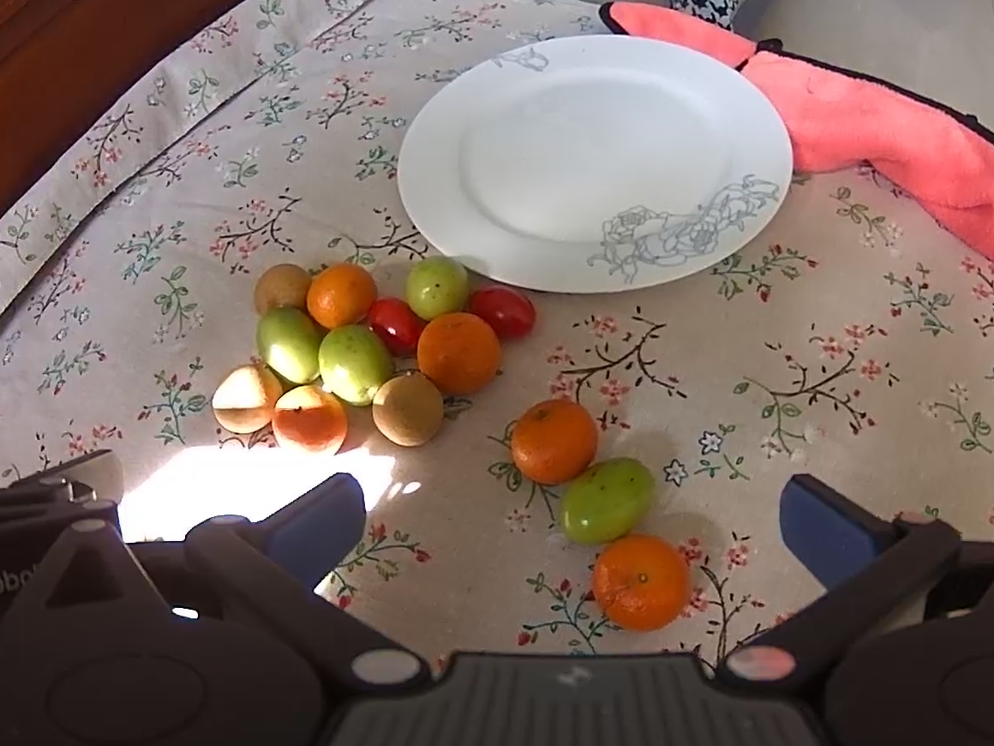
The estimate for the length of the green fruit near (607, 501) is 0.04 m.
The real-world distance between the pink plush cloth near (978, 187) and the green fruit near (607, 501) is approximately 0.26 m.
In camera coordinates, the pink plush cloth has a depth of 0.29 m.
